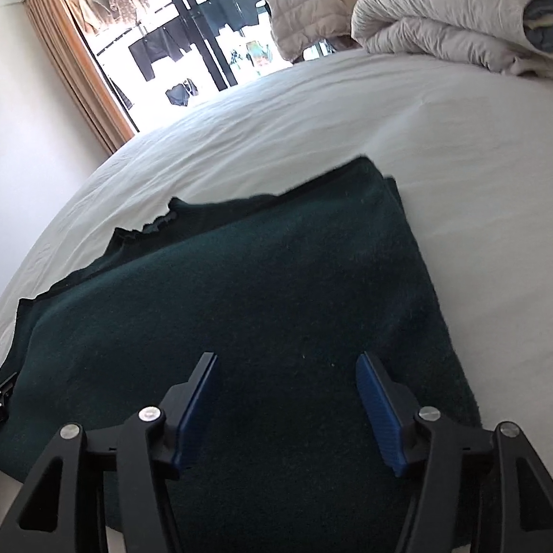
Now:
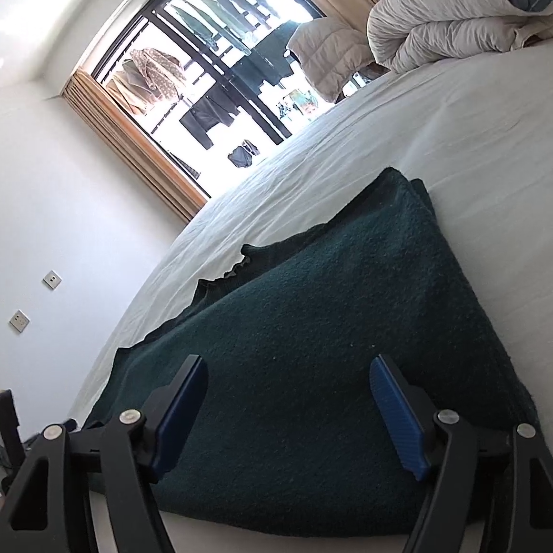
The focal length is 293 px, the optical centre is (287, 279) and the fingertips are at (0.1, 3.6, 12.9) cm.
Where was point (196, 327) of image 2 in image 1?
[110, 291]
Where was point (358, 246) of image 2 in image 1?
[317, 238]
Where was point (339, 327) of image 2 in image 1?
[289, 332]
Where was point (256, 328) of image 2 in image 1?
[185, 312]
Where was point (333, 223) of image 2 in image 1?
[284, 198]
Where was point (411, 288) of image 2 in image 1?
[384, 311]
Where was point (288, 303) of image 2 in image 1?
[225, 286]
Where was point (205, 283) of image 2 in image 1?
[122, 234]
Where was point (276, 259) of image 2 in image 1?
[207, 222]
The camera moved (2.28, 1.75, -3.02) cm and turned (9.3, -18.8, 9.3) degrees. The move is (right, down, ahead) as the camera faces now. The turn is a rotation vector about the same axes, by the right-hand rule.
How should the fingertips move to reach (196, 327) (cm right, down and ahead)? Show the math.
Match in image 1: (110, 291)
Lens distortion: too large to triangulate
Depth ≈ 26.3 cm
Right of the camera ≈ -8.5 cm
Down from the camera ≈ 4.6 cm
From the fingertips = (right, down, depth) - fingertips = (-8.5, 4.6, 26.3) - (0.1, 3.6, 12.9) = (-8.6, 1.0, 13.4) cm
Between the fingers? no
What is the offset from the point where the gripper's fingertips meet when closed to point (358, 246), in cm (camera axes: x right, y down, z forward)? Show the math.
Match in image 1: (317, 238)
Lens distortion: small
With the camera's turn undone = (317, 238) rotated by (-9.3, 18.8, -9.3) degrees = (416, 272)
Parallax in x = 416 - 358 = 58 px
Pixels from centre = 416 - 287 = 129 px
Depth = (focal length * move right - pixels from centre * move ahead) / parallax = (293 * 2.28 - 129 * (-3.02)) / 58 = (668.04 - (-389.58)) / 58 = 1057.62 / 58 = 18.2 cm
Right of the camera ≈ 4.6 cm
Down from the camera ≈ -2.1 cm
From the fingertips = (right, down, depth) - fingertips = (4.6, -2.1, 18.2) - (0.1, 3.6, 12.9) = (4.5, -5.7, 5.3) cm
Between the fingers? no
